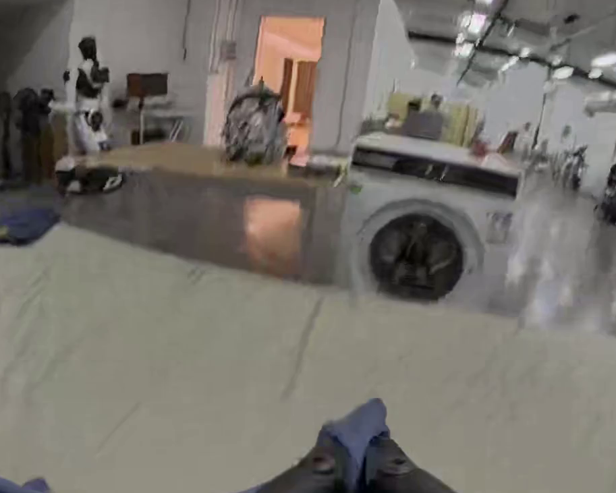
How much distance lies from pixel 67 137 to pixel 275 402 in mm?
5183

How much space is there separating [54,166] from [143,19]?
2.590m

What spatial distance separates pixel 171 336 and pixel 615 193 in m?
7.109

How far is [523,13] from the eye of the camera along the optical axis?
18.941 ft

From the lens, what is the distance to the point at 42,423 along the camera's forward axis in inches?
16.17

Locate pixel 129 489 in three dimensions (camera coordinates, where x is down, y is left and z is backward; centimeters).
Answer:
(26.9, 21.4, -35.2)

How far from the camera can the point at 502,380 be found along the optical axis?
22.24 inches

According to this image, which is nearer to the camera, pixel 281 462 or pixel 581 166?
pixel 281 462

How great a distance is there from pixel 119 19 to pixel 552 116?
24.281 ft

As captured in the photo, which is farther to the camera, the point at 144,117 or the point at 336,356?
the point at 144,117

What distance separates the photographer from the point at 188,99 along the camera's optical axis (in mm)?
5801

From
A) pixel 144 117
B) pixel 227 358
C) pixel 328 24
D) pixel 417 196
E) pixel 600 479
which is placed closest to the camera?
pixel 600 479

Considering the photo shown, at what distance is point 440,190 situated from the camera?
1.204 metres

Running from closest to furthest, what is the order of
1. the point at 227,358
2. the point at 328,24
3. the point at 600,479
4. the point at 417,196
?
the point at 600,479, the point at 227,358, the point at 417,196, the point at 328,24

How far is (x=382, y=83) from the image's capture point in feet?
21.622

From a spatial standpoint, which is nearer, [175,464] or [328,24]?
[175,464]

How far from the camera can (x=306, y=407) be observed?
1.653ft

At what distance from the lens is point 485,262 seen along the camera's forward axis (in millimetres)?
1246

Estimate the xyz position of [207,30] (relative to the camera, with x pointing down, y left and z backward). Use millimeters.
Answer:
(-3426, 1663, -5404)

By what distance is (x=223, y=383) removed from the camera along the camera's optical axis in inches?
21.20

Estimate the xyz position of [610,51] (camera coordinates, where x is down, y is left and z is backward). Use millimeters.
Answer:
(-3914, -5590, -5146)

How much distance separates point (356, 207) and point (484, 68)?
6.639 metres

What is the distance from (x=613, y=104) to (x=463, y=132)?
10.019ft
